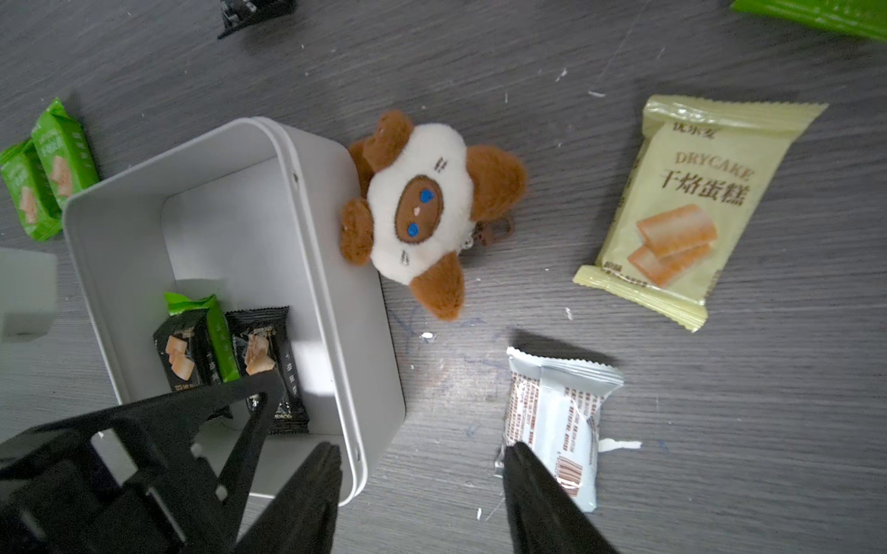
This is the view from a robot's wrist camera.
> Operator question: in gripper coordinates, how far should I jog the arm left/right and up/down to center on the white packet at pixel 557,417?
Right: 0.063 m, down: 0.042 m.
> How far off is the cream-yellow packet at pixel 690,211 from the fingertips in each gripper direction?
Right: 0.106 m, up: 0.054 m, forward: 0.064 m.
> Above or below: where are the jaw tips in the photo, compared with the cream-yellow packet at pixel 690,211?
Below.
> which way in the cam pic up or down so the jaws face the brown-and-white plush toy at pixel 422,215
Up.
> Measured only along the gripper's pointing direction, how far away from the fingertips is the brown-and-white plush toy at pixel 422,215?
About 0.077 m.
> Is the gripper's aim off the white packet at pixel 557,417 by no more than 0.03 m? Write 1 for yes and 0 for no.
0
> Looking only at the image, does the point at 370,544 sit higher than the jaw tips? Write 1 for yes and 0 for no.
0.
